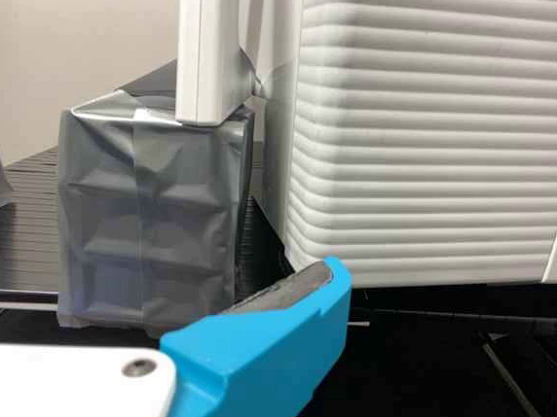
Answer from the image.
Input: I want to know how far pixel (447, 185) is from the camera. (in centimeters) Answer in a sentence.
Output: Pixel (447, 185) sits about 19.0cm away.
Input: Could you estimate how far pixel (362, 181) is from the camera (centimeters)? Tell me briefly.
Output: Around 18.7cm.
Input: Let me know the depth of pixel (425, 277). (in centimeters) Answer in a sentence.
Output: Its depth is about 20.5cm.
